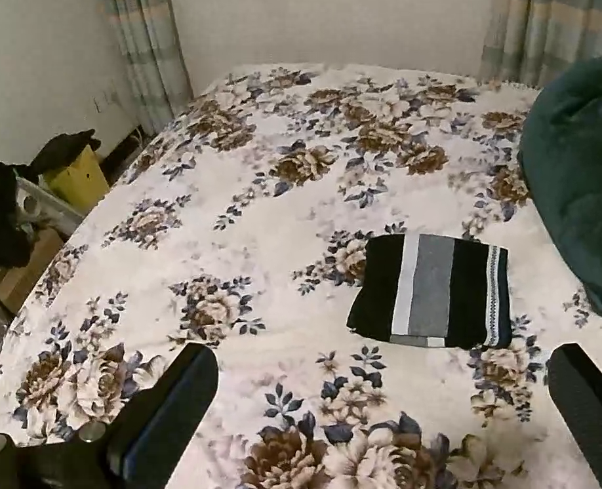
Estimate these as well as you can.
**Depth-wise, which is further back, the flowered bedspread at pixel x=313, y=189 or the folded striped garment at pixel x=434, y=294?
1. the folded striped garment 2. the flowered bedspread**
2

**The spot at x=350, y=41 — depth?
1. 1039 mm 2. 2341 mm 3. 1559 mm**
3

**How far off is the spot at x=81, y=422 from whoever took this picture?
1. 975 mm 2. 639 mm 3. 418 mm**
2

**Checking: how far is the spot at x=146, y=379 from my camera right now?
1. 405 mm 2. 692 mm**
2

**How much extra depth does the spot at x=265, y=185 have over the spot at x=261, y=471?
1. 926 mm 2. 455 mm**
2

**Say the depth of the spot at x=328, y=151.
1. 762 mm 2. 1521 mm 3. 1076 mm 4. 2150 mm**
3

